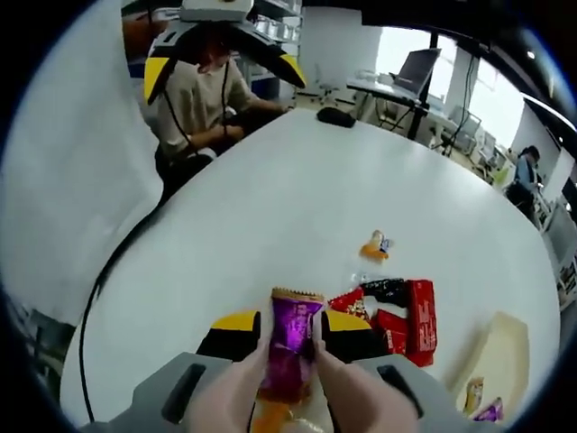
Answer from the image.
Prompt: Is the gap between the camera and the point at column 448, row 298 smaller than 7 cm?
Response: Nope.

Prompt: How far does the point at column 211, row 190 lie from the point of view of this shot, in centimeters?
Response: Roughly 22.7 cm.

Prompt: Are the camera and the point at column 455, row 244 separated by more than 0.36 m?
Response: Nope.

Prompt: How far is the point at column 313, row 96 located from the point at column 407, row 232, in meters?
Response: Roughly 4.407 m.

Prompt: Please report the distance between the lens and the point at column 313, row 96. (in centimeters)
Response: I'd estimate 354.9 cm.

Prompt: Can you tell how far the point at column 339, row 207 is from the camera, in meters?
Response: 0.219 m from the camera.

